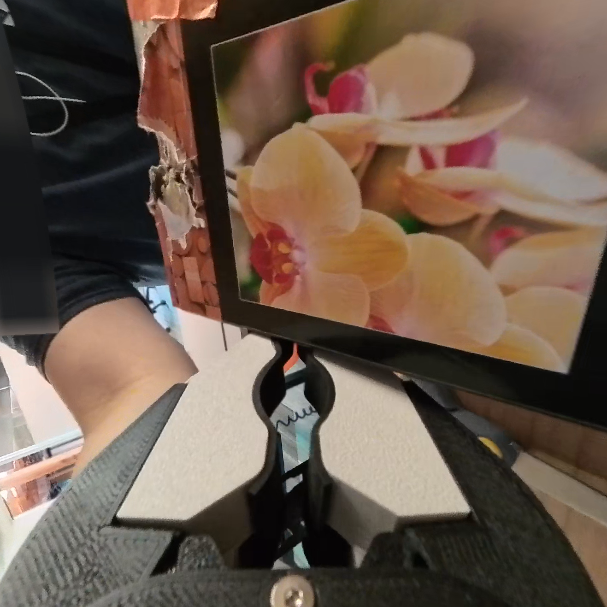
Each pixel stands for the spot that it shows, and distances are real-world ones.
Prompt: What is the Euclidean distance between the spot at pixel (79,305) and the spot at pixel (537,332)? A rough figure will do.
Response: About 40 centimeters.

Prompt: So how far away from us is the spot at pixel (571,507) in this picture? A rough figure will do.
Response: About 15 centimeters.

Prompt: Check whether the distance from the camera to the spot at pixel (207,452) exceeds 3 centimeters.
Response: Yes.

